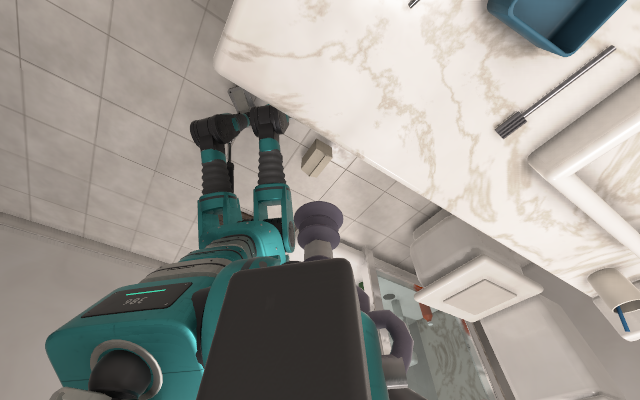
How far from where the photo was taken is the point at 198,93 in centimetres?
123.7

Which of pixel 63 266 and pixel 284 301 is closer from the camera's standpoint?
pixel 284 301

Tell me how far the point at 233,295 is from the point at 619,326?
1.019m

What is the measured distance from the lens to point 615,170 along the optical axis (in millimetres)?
453

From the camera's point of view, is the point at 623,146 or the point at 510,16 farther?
the point at 623,146

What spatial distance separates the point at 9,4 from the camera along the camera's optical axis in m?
1.013

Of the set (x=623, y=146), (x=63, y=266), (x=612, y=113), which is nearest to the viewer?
(x=612, y=113)

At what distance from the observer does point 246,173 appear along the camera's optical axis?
5.046 feet

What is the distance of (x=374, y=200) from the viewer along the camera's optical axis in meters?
1.684

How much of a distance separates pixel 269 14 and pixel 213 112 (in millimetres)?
1114

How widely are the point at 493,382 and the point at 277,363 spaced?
8.031ft

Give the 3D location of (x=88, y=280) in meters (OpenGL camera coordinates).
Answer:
(-1.512, -0.526, -1.752)

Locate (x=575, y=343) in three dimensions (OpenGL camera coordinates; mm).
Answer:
(1237, -695, -1298)

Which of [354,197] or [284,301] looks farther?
[354,197]

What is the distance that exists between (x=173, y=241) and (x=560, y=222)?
2.086 m

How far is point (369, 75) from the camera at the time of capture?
0.349 metres

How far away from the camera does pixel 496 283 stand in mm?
1352

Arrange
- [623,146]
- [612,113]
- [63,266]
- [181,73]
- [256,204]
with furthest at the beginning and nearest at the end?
[63,266] → [181,73] → [256,204] → [623,146] → [612,113]

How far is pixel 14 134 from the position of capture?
1365 millimetres

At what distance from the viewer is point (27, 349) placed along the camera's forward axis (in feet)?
4.646

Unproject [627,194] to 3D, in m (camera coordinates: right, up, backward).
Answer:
(0.560, 0.010, -0.489)

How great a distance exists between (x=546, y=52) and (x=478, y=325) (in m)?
2.539

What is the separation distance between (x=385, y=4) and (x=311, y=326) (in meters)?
0.354
